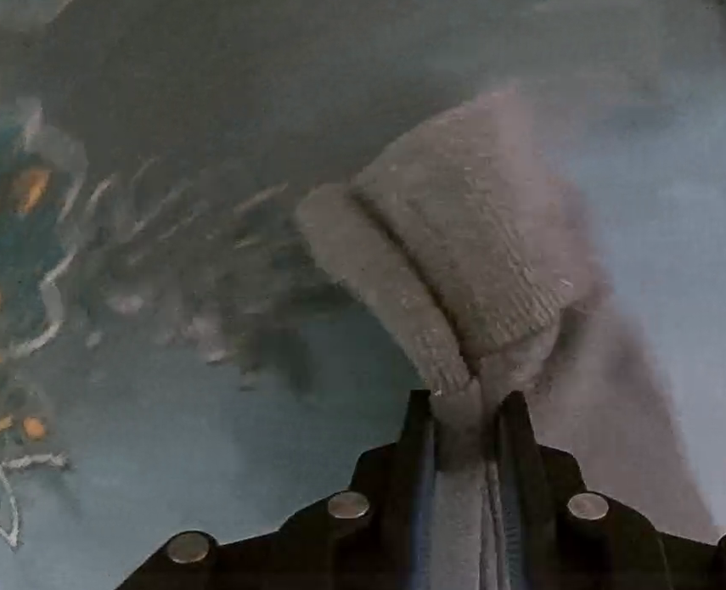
<question>am i right that the point at (348, 565) is further from camera than the dark green floral bedspread at (129, 112)</question>
<answer>Nope</answer>
<question>Camera-to-point at (90, 30) range? Round it. Reply in plain English.</question>
<answer>Close to 15 centimeters.</answer>
<question>How far is the point at (182, 326) from the grey knit garment at (486, 248)? Round it. Reply in plain English.</question>
<answer>I'd say 10 centimeters.</answer>
<question>How far from the dark green floral bedspread at (129, 112) is the point at (90, 30)? Round it. Reply in plain English.</question>
<answer>Just about 4 centimeters.</answer>
<question>The point at (450, 281): less than 30 centimeters from camera?</question>
<answer>Yep</answer>
<question>I want to know how far the grey knit garment at (486, 248) is from the camera. Round it. Reply in plain English.</question>
<answer>Maybe 15 centimeters.</answer>
<question>What distance is there between the point at (348, 565) and the point at (368, 83)? Round it. Reply in plain English.</question>
<answer>Best guess: 17 centimeters.</answer>
<question>The point at (368, 83) is how far from the camera? Round it. Reply in plain English.</question>
<answer>I'd say 19 centimeters.</answer>
